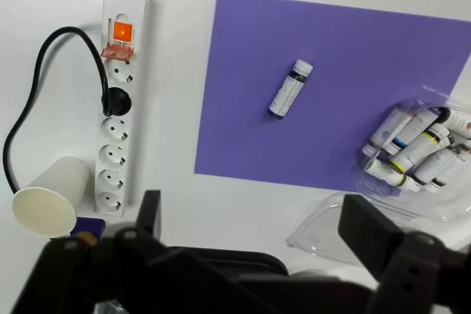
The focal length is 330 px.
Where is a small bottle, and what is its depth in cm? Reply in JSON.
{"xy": [289, 91], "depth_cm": 43.7}
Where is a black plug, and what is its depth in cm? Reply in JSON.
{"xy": [119, 101], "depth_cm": 44.2}
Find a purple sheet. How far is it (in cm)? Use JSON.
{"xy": [321, 119], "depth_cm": 47.9}
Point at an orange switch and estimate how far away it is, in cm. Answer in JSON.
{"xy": [122, 32], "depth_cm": 40.4}
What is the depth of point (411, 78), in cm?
44.5
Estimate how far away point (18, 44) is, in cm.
44.7
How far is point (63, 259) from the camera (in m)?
0.099
